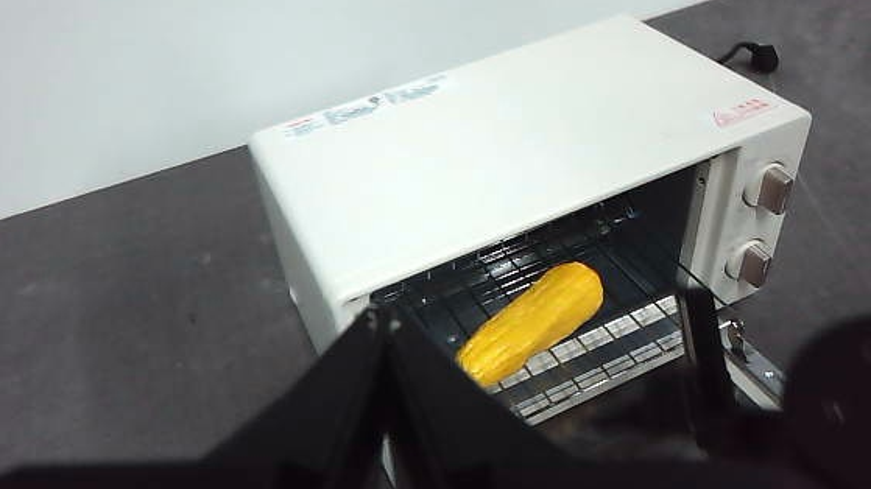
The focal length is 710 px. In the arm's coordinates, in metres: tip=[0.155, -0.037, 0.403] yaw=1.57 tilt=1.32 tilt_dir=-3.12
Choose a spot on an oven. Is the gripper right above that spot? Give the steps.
Oven: at (497, 142)
Going straight down, the gripper lands: below the image
Gap right in the image ≈ 0.060 m
Gap up in the image ≈ 0.344 m
Image right, in the arm's axes = (cos(yaw), sin(yaw)) = (cos(1.57), sin(1.57)) = (0.001, 1.000)
Image up, in the arm's axes = (-sin(yaw), cos(yaw)) = (-1.000, 0.001)
Move = gap right · image right + gap up · image up = 0.060 · (0.001, 1.000) + 0.344 · (-1.000, 0.001) = (-0.344, 0.060) m
Target = tip + move = (0.155, -0.037) + (-0.344, 0.060) = (-0.189, 0.023) m
Length of the move = √((-0.344)² + 0.060²) = 0.349 m
Lined up (within 0.02 m)? 0.349 ≥ 0.02, so no
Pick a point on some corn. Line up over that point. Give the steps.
Corn: at (532, 320)
Going straight down, the gripper lands: below the image
Gap right in the image ≈ 0.069 m
Gap up in the image ≈ 0.259 m
Image right, in the arm's axes = (cos(yaw), sin(yaw)) = (cos(1.57), sin(1.57)) = (0.001, 1.000)
Image up, in the arm's axes = (-sin(yaw), cos(yaw)) = (-1.000, 0.001)
Move = gap right · image right + gap up · image up = 0.069 · (0.001, 1.000) + 0.259 · (-1.000, 0.001) = (-0.259, 0.069) m
Target = tip + move = (0.155, -0.037) + (-0.259, 0.069) = (-0.104, 0.032) m
Length of the move = √((-0.259)² + 0.069²) = 0.268 m
Lined up before the move (within 0.02 m)? 0.268 ≥ 0.02, so no
